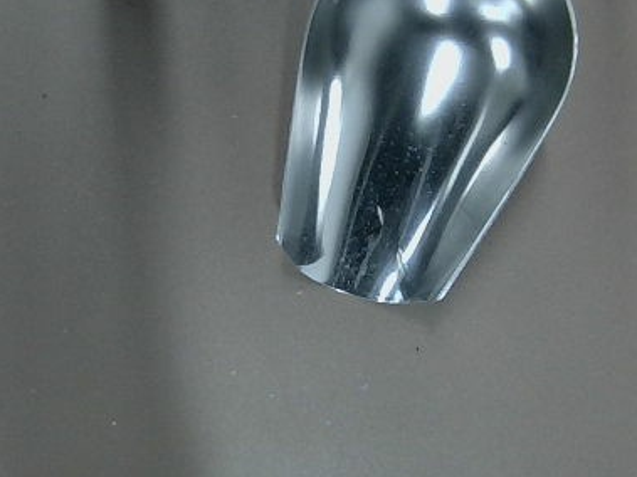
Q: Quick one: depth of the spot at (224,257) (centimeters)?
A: Roughly 32.2 cm.
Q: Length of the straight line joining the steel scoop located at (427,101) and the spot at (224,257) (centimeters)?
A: I get 10.3 cm.
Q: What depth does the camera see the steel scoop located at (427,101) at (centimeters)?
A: The camera is 29.7 cm from the steel scoop located at (427,101).
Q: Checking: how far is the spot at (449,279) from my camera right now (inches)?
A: The depth is 12.3 in.
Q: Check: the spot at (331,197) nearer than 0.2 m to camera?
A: no
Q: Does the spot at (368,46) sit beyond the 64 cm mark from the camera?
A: no
